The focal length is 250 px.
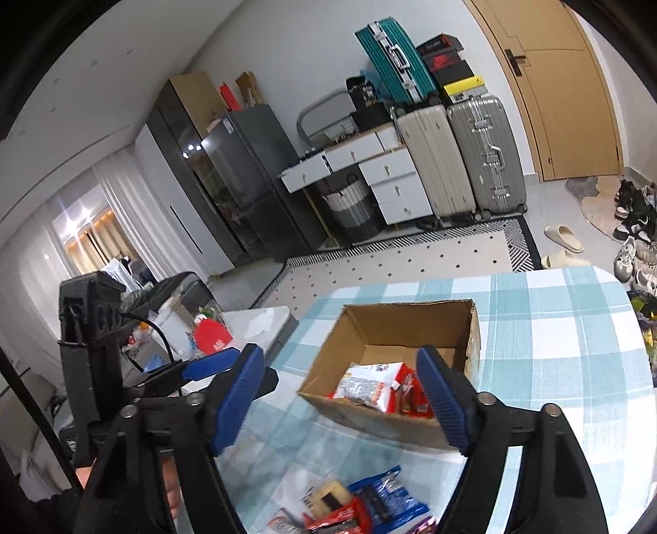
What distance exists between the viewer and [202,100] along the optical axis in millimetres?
1814

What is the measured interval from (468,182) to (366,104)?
0.812 metres

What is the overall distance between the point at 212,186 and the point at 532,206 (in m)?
2.851

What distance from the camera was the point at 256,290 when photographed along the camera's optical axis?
2.283 meters

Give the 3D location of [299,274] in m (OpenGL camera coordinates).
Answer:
(-0.335, 0.070, -2.058)

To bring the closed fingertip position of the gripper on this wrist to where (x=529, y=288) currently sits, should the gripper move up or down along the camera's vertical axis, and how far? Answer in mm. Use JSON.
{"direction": "up", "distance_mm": 28}

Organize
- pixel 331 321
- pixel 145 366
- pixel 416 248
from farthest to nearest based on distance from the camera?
pixel 416 248, pixel 145 366, pixel 331 321

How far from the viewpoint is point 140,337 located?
1.011 metres

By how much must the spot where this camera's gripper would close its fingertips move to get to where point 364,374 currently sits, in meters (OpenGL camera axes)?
(0.032, -0.086, -0.193)

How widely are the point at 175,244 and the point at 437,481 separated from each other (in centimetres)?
381.2

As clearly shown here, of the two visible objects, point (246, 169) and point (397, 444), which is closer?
point (397, 444)

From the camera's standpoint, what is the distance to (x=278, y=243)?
2364 millimetres

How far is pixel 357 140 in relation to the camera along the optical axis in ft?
4.757

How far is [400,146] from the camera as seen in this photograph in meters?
1.368

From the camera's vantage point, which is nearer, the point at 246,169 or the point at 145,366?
the point at 145,366

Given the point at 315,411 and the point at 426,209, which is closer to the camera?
the point at 315,411

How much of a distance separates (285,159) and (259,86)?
891mm

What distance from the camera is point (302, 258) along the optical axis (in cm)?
230.1

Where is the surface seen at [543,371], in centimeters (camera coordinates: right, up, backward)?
(25.9, -11.3, -23.0)

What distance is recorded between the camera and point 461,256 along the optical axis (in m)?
1.238

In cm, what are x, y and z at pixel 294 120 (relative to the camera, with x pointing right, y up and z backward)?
(-42.6, 150.5, -197.2)

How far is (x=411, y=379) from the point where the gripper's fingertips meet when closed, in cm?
19.6

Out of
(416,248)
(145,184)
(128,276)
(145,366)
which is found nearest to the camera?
(145,366)

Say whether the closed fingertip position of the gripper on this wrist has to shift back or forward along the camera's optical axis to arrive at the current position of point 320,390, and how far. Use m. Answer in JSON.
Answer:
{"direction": "forward", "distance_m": 0.186}

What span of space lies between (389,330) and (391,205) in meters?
1.461

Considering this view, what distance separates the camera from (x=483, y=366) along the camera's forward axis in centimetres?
29.1

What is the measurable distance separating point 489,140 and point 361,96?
2.717 ft
